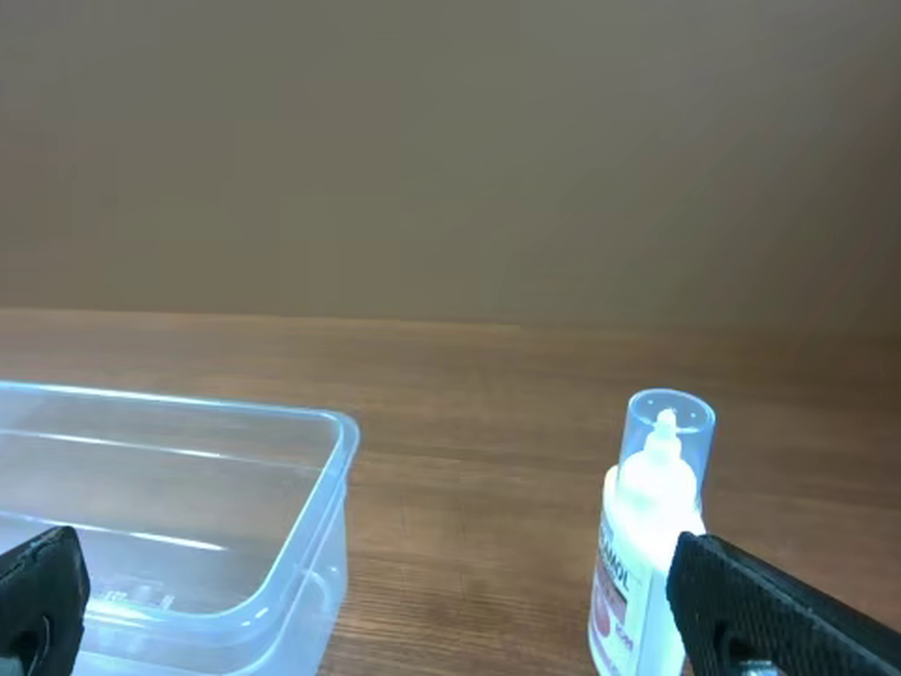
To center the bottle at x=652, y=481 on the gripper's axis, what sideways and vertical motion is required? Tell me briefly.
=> You'd move 9.5 centimeters to the right and 7.1 centimeters down.
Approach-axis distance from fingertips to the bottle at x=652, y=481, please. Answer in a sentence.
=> The fingertips would come level with the bottle at x=652, y=481 after a forward move of 11.1 centimeters.
